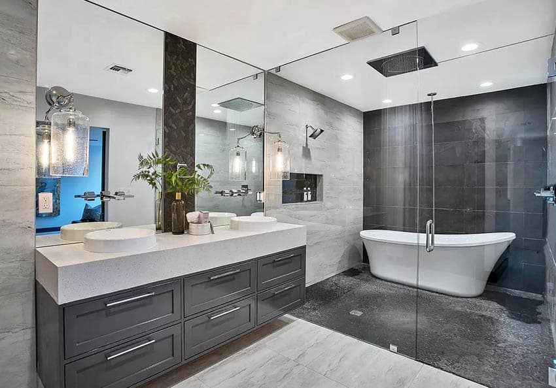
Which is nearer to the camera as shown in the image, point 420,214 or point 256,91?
point 420,214

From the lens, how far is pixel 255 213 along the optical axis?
3.44m

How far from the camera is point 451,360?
91.0 inches

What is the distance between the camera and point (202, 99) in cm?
288

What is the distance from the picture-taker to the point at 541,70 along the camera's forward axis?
2.12m

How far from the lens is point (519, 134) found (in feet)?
7.14

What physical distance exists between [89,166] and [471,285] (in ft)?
10.1

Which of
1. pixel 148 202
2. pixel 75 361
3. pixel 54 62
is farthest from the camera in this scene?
pixel 148 202

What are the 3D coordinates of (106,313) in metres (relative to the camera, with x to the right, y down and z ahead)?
(-0.95, 0.67, 1.72)

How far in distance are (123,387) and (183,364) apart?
1.25ft

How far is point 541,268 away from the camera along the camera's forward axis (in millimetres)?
2098

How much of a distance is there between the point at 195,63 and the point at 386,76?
5.67 ft

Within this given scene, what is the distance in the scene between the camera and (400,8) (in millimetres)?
2236

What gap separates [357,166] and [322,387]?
1862 millimetres

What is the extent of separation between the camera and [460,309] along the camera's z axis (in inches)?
96.1

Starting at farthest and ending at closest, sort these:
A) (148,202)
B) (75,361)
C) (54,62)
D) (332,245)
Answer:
(332,245)
(148,202)
(54,62)
(75,361)

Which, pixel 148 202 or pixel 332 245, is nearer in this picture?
pixel 148 202

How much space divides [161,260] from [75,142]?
3.46 feet

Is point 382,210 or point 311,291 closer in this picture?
point 382,210

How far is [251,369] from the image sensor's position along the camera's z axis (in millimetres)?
2295

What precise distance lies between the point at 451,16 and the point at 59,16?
2.74 meters

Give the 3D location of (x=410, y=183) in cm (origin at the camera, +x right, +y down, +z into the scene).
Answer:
(113, -9, 265)

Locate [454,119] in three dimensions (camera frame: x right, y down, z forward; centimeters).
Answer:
(140, -60, 247)
